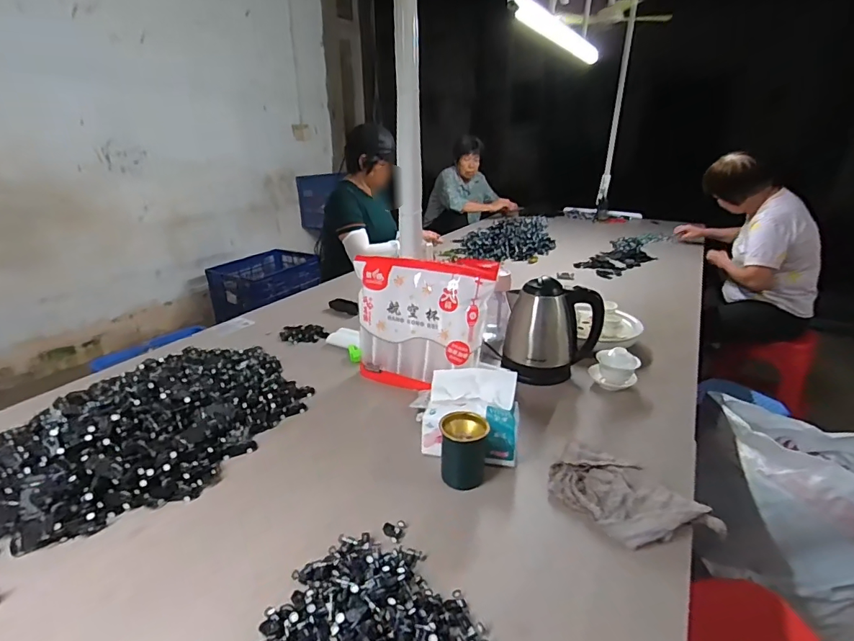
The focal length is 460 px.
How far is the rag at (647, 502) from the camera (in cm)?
68.0
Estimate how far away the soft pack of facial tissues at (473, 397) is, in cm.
80.8
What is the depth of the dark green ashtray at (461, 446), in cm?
74.7
